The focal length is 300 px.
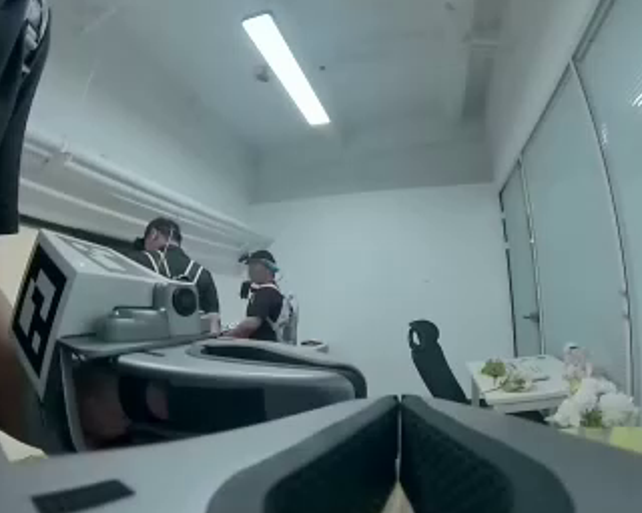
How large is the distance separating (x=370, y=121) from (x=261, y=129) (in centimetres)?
132.4

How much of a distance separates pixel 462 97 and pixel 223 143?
2.905 meters

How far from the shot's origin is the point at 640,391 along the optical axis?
2.342 feet

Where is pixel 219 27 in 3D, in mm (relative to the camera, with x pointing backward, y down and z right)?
(-2224, -1906, -952)

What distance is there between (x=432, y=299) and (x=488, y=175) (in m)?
1.657

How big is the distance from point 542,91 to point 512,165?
2.873ft

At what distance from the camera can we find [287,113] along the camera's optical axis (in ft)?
10.845

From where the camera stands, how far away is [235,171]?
3996mm

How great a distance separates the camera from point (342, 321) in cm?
351.1

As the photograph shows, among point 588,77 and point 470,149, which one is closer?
point 588,77

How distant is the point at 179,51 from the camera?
245.9 centimetres

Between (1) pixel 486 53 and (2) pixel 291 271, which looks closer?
(1) pixel 486 53

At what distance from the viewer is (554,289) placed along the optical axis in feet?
5.153

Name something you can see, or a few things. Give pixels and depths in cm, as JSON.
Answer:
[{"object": "ceiling light", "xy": [287, 71], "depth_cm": 236.6}]

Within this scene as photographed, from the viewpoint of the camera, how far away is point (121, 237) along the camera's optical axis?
2.630 metres

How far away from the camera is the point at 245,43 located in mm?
2386

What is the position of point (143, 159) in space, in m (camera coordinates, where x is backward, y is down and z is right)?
(-2.723, -0.887, -1.707)

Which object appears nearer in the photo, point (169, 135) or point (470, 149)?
point (169, 135)
